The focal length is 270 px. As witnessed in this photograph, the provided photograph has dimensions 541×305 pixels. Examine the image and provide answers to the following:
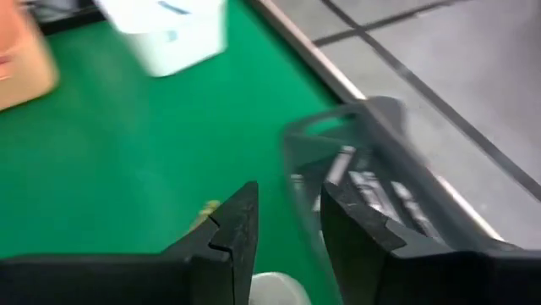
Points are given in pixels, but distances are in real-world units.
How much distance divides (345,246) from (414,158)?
0.238 meters

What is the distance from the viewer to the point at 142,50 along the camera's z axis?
1.179ft

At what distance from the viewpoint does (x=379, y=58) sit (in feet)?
5.533

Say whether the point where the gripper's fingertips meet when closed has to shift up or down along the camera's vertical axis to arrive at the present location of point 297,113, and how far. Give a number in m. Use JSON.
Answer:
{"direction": "up", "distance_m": 0.069}

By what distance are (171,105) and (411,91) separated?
5.015ft

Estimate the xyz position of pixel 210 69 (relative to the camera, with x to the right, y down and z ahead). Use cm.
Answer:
(-8.6, -12.1, 41.4)

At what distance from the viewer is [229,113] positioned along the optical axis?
369 mm

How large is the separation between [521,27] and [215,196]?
8.376ft

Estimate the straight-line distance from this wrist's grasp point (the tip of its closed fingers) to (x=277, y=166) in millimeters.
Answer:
217

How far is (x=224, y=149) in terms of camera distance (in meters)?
0.338

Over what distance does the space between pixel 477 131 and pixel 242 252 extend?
1720 mm

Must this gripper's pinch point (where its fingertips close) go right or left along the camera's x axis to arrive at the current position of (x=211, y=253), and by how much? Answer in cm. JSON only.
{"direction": "left", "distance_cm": 2.2}

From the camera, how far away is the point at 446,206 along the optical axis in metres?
0.264

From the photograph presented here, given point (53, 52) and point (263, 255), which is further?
point (53, 52)

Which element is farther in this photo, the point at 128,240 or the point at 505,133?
the point at 505,133

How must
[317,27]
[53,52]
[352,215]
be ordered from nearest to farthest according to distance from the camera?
[352,215] → [53,52] → [317,27]

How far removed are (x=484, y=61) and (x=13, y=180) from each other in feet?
7.280

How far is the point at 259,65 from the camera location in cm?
42.0

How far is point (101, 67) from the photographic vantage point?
0.413 metres

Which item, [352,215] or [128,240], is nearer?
[352,215]

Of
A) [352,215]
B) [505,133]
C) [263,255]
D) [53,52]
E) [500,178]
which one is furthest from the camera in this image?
[505,133]

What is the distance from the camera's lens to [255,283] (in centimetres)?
18.8

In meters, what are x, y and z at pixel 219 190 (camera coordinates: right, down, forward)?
(-0.055, 0.045, 0.309)

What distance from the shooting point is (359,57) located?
1.689 metres

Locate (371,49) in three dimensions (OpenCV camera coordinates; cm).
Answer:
(65.7, -63.8, 173.0)

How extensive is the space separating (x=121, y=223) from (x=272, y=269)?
165 mm

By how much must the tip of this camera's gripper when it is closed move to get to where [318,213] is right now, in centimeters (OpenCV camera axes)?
(4.2, 4.6, 17.6)
